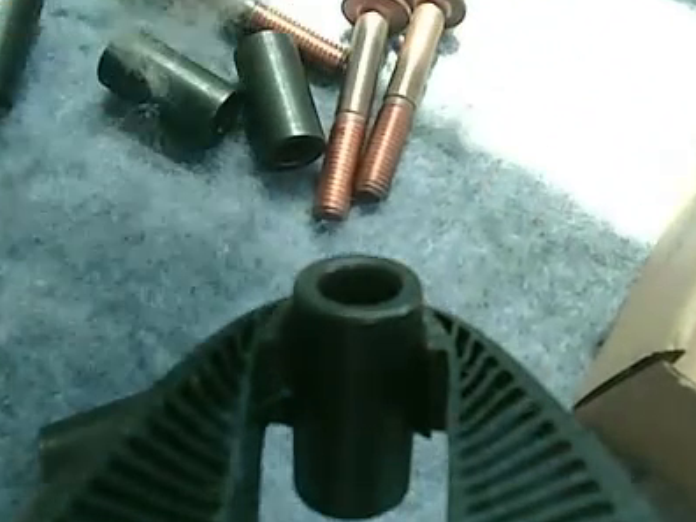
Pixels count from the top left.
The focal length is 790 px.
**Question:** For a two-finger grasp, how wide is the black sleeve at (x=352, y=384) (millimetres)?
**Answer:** 20 mm

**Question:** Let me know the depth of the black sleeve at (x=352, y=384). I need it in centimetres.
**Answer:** 10.9 cm

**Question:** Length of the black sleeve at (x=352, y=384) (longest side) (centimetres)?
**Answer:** 3.9 cm

